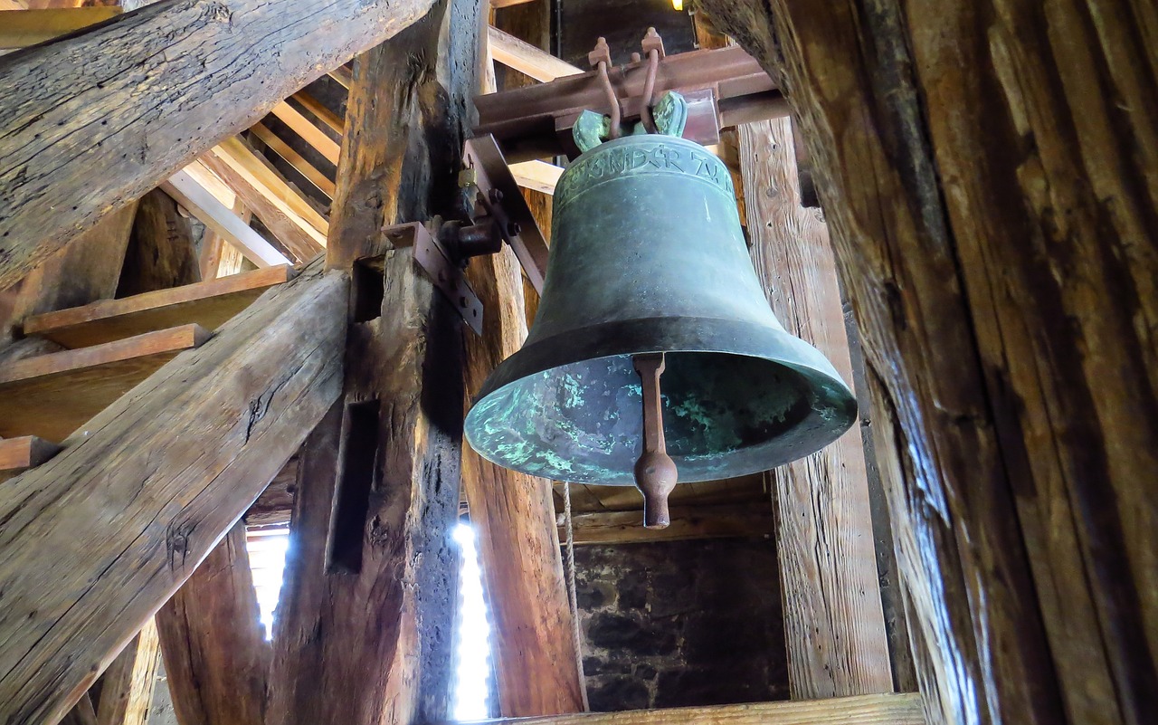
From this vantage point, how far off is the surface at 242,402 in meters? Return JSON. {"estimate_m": 1.80}
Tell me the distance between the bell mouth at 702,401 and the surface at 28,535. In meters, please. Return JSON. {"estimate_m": 1.32}
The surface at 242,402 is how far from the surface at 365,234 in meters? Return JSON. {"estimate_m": 0.53}
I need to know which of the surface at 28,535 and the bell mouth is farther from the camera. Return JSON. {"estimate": "bell mouth"}
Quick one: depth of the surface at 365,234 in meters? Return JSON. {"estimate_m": 2.19}
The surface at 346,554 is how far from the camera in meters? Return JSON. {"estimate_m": 1.93}
